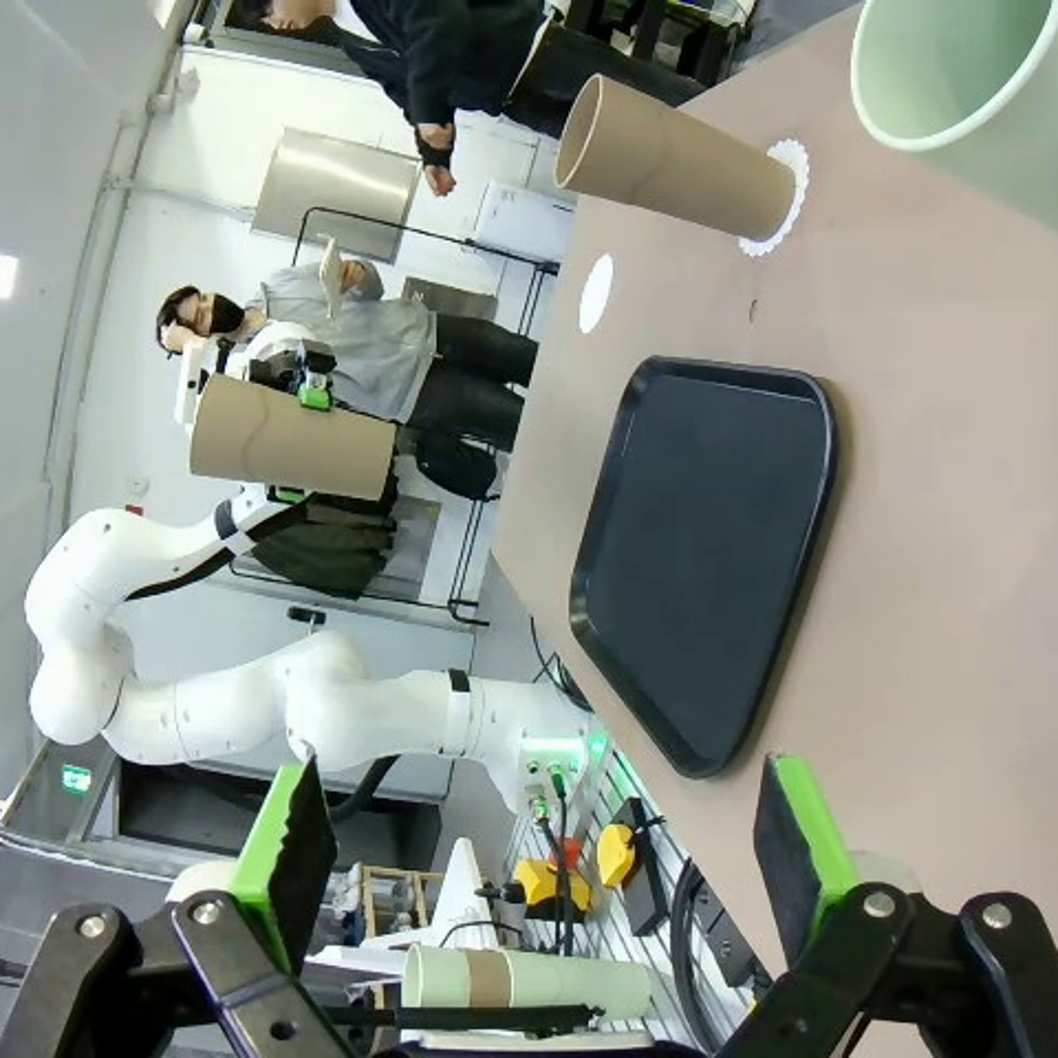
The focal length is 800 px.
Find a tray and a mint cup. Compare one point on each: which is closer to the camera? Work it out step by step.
Tray: at (710, 554), depth ≈ 54.9 cm
Mint cup: at (1048, 133), depth ≈ 13.8 cm
Compare the depths: 13.8 < 54.9
Closer to the camera: mint cup
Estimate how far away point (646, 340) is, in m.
0.732
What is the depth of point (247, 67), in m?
3.560
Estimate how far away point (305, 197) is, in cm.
385.8
